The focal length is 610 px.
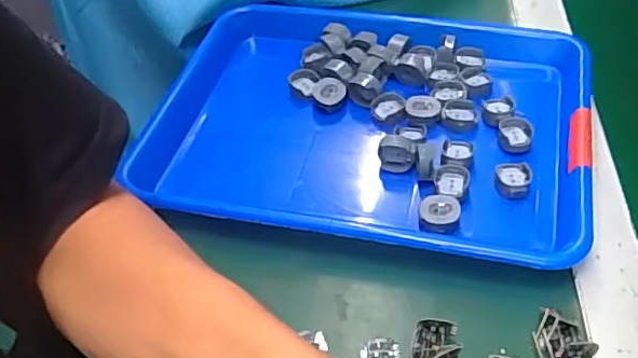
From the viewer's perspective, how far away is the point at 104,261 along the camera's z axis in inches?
12.41

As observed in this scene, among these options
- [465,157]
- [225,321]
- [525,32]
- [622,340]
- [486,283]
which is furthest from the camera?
[525,32]

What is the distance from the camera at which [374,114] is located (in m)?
0.500

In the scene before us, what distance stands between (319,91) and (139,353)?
0.279m

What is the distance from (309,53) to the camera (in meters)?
0.552

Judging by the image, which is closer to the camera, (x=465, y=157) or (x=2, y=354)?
(x=2, y=354)

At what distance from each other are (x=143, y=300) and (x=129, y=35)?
0.439m

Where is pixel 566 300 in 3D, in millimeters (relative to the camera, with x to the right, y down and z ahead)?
(161, 79, 383)

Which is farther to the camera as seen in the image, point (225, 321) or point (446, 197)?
point (446, 197)

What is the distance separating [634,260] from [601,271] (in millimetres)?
25

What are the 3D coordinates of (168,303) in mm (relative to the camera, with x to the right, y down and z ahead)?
(-68, 57, 286)

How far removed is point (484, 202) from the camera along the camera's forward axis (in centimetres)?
42.7

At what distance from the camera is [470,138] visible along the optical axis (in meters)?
0.470

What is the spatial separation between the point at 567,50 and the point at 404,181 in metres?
0.188

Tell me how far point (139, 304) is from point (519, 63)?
1.267 ft

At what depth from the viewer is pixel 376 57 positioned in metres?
0.523

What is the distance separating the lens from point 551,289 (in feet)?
1.275

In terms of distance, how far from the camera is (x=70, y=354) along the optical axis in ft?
1.215

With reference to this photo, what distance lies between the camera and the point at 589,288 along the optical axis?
14.96 inches

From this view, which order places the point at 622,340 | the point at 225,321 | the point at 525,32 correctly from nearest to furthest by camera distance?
the point at 225,321, the point at 622,340, the point at 525,32

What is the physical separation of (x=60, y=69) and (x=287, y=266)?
0.191 m

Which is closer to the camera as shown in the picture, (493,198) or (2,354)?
(2,354)

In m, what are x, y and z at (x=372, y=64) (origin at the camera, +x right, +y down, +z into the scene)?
(0.047, -0.097, 0.522)
